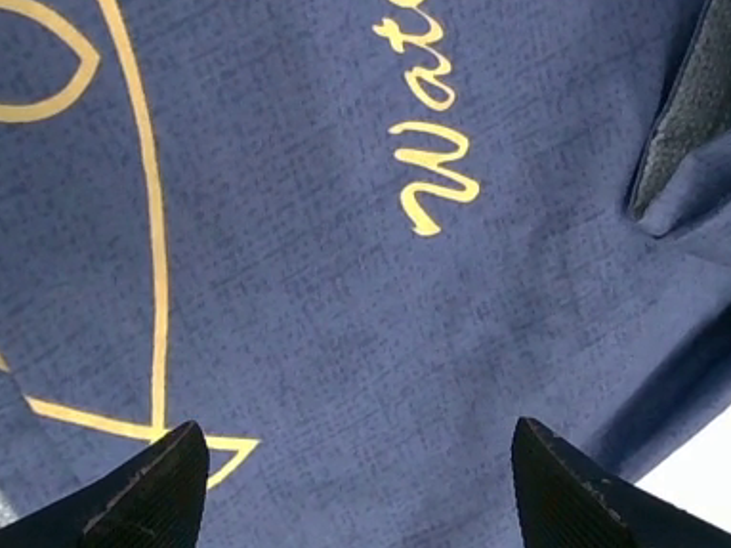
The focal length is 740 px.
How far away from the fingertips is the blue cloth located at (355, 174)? 8.3 centimeters.
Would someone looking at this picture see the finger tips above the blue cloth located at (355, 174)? No.
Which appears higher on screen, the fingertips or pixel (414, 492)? The fingertips.
